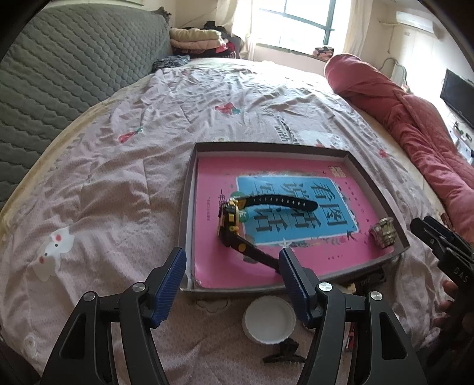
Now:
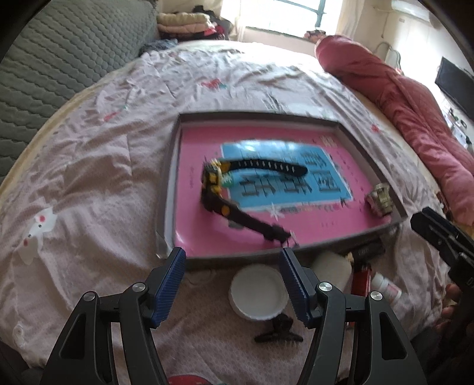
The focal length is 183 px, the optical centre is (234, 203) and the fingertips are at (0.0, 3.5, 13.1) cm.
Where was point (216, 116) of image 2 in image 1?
[231, 147]
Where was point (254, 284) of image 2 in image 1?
[265, 313]
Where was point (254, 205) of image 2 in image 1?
[267, 240]
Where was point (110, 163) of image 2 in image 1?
[128, 190]
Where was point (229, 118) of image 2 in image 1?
[243, 148]
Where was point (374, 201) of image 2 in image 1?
[377, 234]
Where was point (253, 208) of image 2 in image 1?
[266, 243]
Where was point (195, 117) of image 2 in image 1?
[211, 147]
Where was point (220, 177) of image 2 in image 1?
[237, 216]
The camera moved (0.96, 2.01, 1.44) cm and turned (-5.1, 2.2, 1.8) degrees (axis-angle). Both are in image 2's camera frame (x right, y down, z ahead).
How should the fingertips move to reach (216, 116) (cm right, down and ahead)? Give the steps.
In image 1: (231, 147)
Lens distortion: too large to triangulate
Depth by eye ≈ 26.4 cm
Right of the camera ≈ -2.7 cm
Down from the camera ≈ -13.6 cm
From the fingertips = (right, down, depth) - fingertips = (-2.7, -13.6, 26.4) - (0.0, 3.5, 13.1) = (-2.7, -17.1, 13.3) cm
Between the fingers? no
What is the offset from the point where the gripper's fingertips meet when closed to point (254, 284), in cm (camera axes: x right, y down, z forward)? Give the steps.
In image 1: (265, 313)
Lens distortion: too large to triangulate
Depth by eye ≈ 14.0 cm
Right of the camera ≈ 1.7 cm
Down from the camera ≈ 6.7 cm
From the fingertips = (right, down, depth) - fingertips = (1.7, 6.7, 14.0) - (0.0, 3.5, 13.1) = (1.7, 3.2, 0.9) cm
Between the fingers? no
